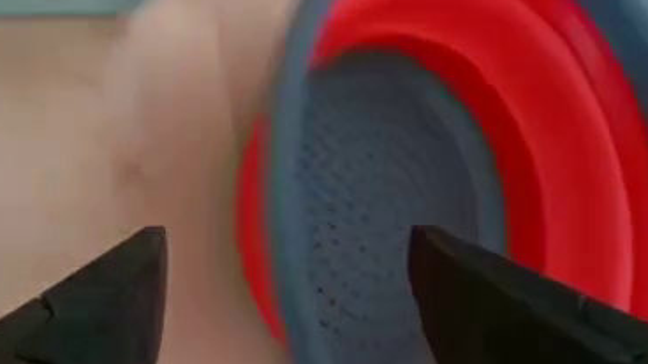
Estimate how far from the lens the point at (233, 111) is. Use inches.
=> 8.4in
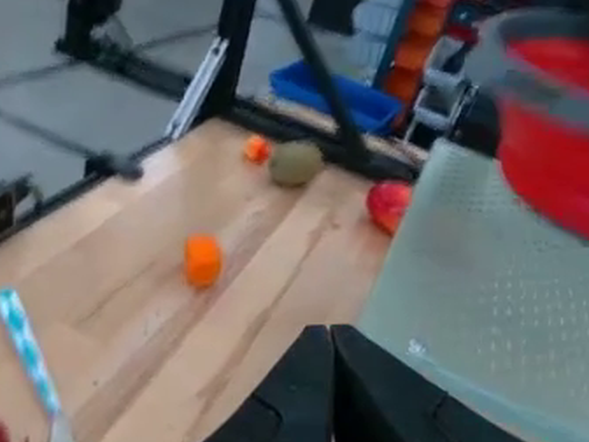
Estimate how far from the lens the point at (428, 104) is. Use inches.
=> 91.4in
